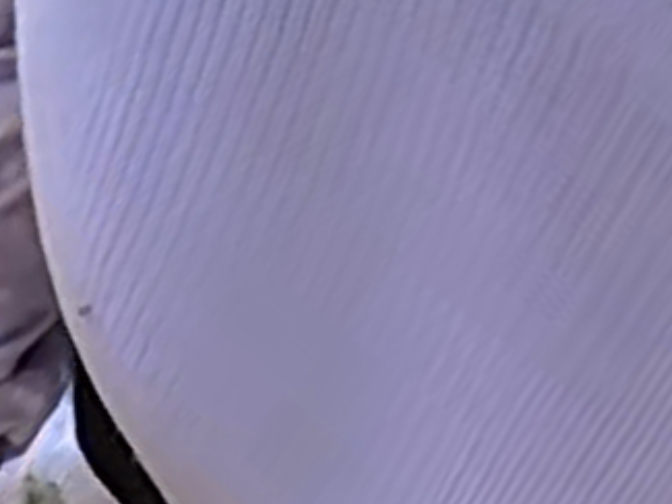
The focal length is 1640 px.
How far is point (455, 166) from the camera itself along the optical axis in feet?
0.870

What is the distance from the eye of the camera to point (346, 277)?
0.282 m

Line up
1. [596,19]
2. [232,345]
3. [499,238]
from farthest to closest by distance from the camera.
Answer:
[232,345] > [499,238] > [596,19]

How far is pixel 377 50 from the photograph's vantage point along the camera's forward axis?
26.5cm

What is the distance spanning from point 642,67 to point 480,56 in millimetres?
26

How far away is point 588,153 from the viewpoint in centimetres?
25.3

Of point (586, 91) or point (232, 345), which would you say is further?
point (232, 345)

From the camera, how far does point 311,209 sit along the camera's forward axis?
0.281 m

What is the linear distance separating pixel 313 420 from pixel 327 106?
58 mm

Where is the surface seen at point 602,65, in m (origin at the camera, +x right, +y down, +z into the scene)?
(0.039, -0.027, 0.245)

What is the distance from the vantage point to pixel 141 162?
11.74 inches

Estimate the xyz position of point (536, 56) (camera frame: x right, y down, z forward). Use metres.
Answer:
(0.030, -0.029, 0.251)

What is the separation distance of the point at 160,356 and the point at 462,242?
6.7cm

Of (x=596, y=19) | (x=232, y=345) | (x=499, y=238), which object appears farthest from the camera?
(x=232, y=345)

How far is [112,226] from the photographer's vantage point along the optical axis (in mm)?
305

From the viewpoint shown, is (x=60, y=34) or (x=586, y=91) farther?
(x=60, y=34)

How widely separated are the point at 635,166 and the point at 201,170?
80 millimetres

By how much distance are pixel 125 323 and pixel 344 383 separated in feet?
0.149

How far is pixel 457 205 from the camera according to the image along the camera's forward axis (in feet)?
0.880

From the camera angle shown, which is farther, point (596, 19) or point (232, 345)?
point (232, 345)

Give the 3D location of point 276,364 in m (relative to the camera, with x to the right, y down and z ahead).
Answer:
(-0.011, 0.020, 0.295)

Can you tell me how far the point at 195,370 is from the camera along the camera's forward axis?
0.991 ft

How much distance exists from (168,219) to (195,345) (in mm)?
24
